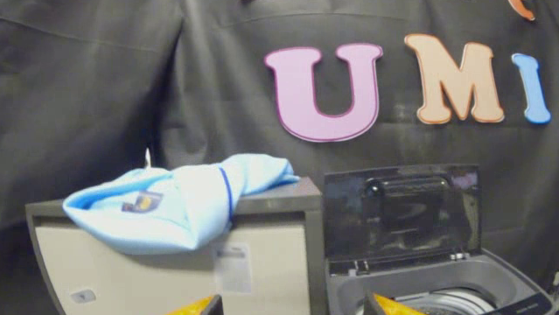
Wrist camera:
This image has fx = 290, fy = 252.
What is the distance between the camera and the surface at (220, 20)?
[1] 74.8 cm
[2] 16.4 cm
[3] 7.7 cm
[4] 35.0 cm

1

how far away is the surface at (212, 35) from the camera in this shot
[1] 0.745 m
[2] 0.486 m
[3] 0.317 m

1

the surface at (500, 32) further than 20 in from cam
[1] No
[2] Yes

2

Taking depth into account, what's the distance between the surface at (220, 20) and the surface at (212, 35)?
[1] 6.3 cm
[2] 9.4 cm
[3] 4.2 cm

1

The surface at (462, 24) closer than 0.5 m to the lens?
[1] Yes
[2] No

2

